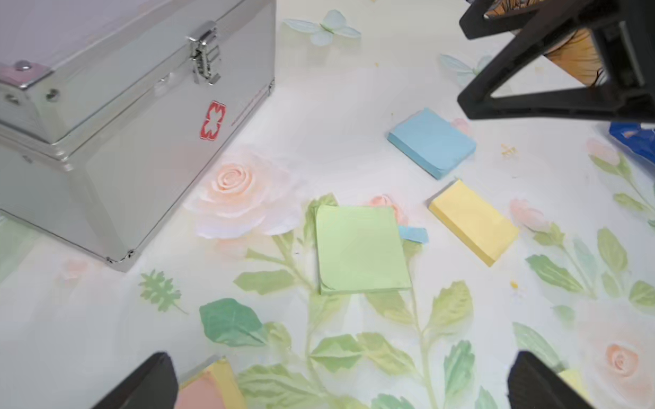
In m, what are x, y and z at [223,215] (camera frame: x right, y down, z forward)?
(-0.092, 0.007, 0.326)

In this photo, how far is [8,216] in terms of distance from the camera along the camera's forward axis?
29.9 cm

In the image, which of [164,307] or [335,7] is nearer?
[164,307]

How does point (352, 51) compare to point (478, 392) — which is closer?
point (478, 392)

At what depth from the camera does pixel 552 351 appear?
0.29 metres

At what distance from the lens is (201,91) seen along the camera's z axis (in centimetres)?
28.6

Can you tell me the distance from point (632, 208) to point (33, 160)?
0.56m

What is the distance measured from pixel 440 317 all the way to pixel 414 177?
5.68 inches

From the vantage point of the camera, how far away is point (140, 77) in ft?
0.72

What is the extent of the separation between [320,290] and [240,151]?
0.535ft

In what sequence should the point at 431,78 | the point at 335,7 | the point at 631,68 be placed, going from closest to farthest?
the point at 631,68 → the point at 431,78 → the point at 335,7

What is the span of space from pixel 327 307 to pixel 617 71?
0.23 m

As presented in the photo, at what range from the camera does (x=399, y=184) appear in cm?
37.6

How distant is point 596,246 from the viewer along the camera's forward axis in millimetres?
362

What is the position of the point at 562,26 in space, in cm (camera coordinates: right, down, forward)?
(9.3, -6.6, 13.0)

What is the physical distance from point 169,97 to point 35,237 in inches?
6.13

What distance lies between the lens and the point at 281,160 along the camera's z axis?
0.37m

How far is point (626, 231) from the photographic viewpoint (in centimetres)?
37.9

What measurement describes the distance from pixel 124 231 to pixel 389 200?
0.755 ft

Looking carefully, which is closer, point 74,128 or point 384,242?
point 74,128

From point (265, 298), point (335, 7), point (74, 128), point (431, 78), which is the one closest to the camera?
point (74, 128)

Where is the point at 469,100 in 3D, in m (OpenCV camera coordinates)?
(0.072, -0.050, 0.173)

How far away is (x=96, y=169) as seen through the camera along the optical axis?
0.708 ft
